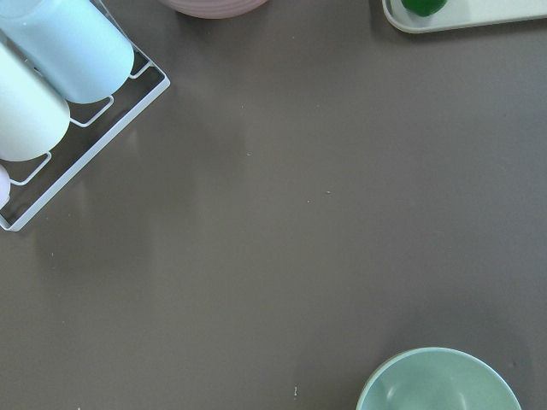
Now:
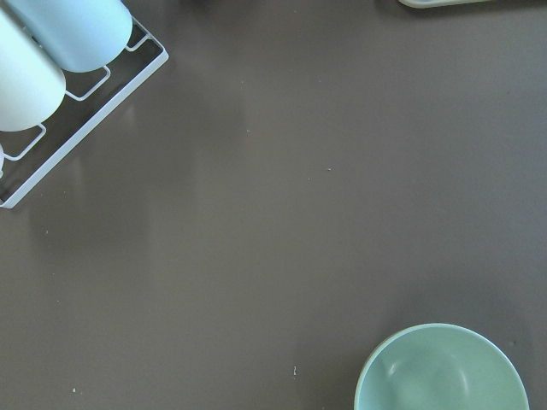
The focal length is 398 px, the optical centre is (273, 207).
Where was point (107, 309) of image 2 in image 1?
[110, 331]
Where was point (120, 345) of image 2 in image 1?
[122, 366]
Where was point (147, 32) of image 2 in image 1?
[149, 60]
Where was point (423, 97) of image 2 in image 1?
[420, 120]
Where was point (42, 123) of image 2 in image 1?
[49, 151]
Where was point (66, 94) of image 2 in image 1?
[71, 122]
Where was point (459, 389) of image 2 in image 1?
out of view
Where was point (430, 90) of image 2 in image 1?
[426, 113]
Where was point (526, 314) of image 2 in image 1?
[525, 335]
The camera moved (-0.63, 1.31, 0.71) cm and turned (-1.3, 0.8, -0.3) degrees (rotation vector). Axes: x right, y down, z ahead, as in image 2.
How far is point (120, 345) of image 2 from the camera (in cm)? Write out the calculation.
Match in image 1: (122, 366)
Lens distortion: small
Corrected for the turn = (122, 366) rotated by (1.3, -0.8, 0.3) degrees = (116, 356)
Parallax in y = 356 - 345 = 11 px
Pixels from centre = 356 - 207 = 149 px
Depth = (focal length * move down - pixels from centre * move ahead) / parallax = (398 * 1.31 - 149 * 0.71) / 11 = (521.38 - 105.79) / 11 = 415.59 / 11 = 37.8 cm
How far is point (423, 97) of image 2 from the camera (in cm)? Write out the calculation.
Match in image 1: (420, 120)
Lens distortion: small
Corrected for the turn = (420, 120) rotated by (1.3, -0.8, 0.3) degrees = (415, 112)
Parallax in y = 112 - 97 = 15 px
Pixels from centre = 112 - 207 = -95 px
Depth = (focal length * move down - pixels from centre * move ahead) / parallax = (398 * 1.31 - (-95) * 0.71) / 15 = (521.38 - (-67.45)) / 15 = 588.83 / 15 = 39.3 cm
